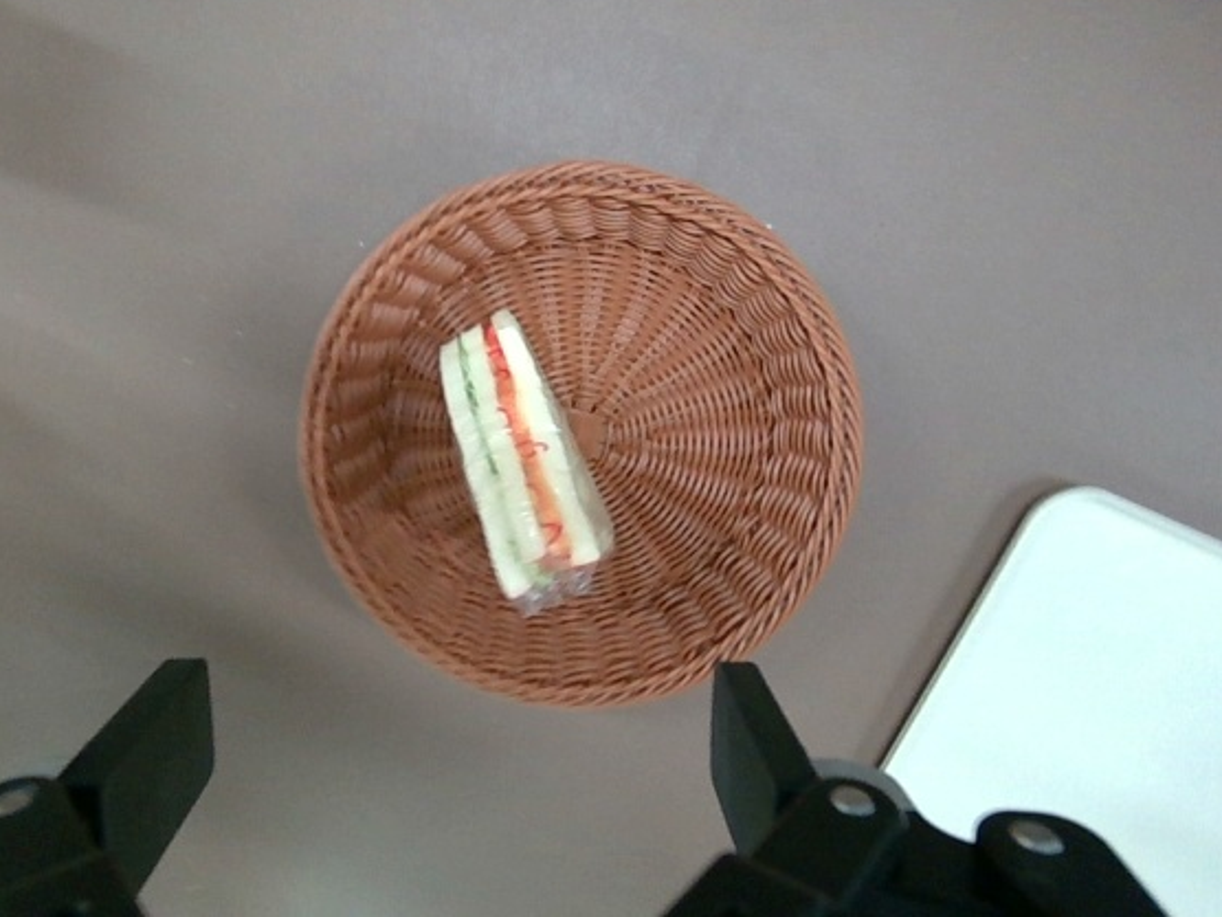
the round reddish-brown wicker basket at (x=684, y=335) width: 0.289 meters
